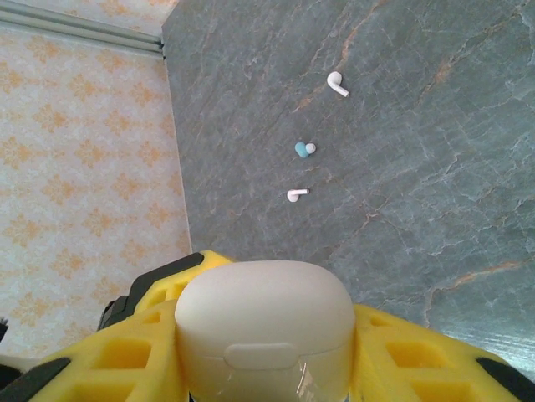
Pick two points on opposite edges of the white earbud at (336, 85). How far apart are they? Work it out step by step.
Real size: about 2.7 cm
Opposite edges: (331, 73), (341, 94)
Size in the image = sqrt((341 - 331)^2 + (94 - 73)^2) = 23 px
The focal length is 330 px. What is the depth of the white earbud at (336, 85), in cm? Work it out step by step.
Depth = focal length * real size / size in the image = 330 * 2.7 / 23 = 38.7 cm
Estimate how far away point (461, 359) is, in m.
0.063
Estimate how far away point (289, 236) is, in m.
0.451
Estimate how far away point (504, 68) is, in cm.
24.8
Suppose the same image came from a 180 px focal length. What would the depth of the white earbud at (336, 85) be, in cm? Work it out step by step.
Depth = focal length * real size / size in the image = 180 * 2.7 / 23 = 21.1 cm
